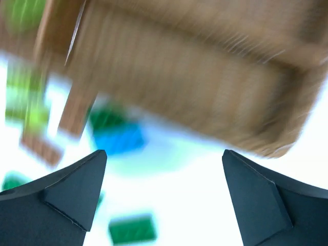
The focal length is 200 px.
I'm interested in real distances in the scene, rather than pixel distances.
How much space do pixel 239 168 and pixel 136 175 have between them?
0.592ft

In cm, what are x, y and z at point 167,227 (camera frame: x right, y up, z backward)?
(-0.1, -14.0, -27.5)

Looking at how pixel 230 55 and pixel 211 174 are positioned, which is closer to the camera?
pixel 230 55

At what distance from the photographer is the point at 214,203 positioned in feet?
0.86

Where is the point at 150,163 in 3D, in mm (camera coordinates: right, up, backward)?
(-23, -50, -265)

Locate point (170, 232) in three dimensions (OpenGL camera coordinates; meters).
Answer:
(0.004, -0.147, -0.276)

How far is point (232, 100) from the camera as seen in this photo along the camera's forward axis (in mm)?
239

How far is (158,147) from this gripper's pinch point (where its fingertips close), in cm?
11.3

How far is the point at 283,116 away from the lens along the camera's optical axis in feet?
0.68

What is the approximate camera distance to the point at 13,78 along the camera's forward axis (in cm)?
25.8

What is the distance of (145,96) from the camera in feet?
0.82

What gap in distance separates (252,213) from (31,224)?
9.4 cm

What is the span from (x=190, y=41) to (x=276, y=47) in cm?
9.5

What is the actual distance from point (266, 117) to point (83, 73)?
0.757 feet

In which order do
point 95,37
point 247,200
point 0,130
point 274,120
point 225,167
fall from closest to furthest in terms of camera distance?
point 247,200
point 225,167
point 274,120
point 95,37
point 0,130

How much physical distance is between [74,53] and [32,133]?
0.408ft

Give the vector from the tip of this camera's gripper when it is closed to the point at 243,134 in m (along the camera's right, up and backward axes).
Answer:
(0.088, 0.011, -0.076)

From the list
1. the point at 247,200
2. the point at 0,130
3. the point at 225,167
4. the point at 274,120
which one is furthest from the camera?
the point at 0,130

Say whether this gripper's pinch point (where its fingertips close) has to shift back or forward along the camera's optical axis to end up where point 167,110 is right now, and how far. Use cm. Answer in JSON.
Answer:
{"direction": "forward", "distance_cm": 8.3}

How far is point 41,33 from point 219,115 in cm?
20.8

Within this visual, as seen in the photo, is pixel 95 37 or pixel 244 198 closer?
pixel 244 198

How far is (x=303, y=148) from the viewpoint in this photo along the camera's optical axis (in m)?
0.24

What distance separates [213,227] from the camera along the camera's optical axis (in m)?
0.27

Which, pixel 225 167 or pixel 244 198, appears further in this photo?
pixel 225 167

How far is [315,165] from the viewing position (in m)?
0.24

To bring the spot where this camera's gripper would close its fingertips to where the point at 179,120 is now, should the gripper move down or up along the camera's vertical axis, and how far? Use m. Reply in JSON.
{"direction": "up", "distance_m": 0.027}

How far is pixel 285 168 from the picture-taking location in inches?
9.74
